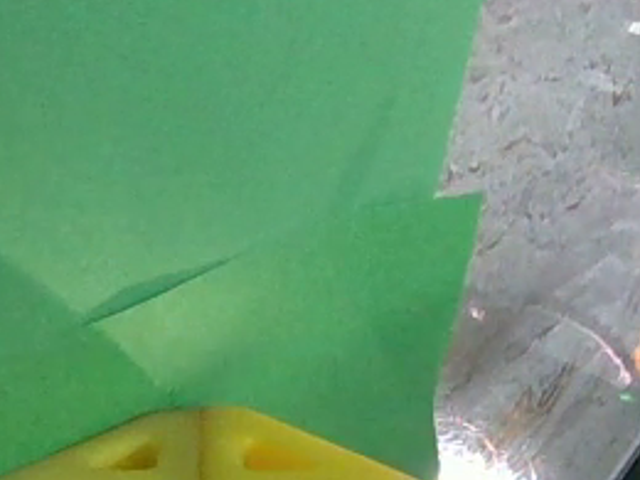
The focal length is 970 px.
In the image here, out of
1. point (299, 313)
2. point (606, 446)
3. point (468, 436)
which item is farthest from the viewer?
point (606, 446)

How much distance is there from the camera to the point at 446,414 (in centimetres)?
16.5

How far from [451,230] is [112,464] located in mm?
65

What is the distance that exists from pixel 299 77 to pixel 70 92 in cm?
2.9

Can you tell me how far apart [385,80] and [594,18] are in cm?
6.6

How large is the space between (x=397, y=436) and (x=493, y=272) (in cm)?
3.3

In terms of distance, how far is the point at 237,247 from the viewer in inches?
3.60

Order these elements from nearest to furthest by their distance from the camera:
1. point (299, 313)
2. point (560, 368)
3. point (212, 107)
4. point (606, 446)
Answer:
point (212, 107), point (299, 313), point (560, 368), point (606, 446)

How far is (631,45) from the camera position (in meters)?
0.178

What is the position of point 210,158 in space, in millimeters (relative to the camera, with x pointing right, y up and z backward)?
(-9, 7, -82)

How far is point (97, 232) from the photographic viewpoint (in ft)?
0.242

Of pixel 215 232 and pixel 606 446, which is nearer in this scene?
pixel 215 232

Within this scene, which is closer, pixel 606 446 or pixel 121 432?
pixel 121 432

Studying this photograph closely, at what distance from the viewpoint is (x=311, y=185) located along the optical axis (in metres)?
0.098

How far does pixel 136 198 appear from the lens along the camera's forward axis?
0.250 feet

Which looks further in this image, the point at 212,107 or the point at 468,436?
the point at 468,436

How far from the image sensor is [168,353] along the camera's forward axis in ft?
0.289

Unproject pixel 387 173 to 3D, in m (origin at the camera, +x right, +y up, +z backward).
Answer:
(0.007, 0.008, -0.112)

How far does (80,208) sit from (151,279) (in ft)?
0.042

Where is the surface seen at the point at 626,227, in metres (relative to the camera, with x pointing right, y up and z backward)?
(0.066, 0.003, -0.223)

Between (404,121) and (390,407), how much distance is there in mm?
43

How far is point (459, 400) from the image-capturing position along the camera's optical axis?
0.553 ft

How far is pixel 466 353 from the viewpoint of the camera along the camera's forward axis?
0.533 feet
